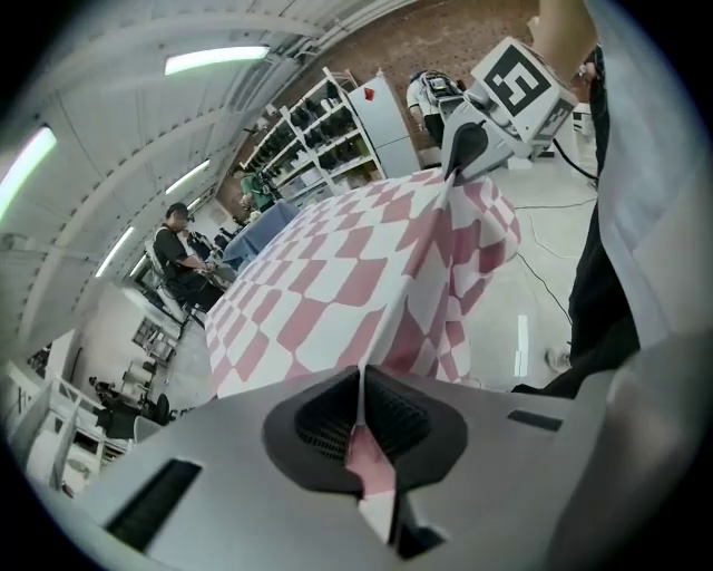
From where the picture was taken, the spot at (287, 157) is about 2.62m away.
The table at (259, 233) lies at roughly 1.49m from the camera.
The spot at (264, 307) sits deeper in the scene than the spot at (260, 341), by 0.07m.
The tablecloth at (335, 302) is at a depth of 0.19m.
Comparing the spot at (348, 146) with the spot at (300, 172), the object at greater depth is the spot at (300, 172).
